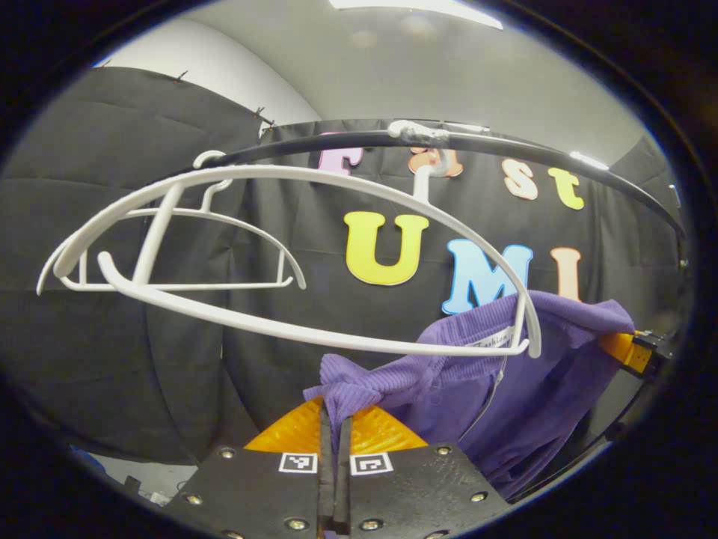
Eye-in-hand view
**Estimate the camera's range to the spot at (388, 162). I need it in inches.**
about 38.3 inches

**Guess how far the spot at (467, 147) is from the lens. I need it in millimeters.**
about 164 millimeters

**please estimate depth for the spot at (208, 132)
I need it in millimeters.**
about 790 millimeters

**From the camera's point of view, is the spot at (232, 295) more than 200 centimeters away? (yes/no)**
no

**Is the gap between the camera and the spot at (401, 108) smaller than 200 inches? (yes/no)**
yes

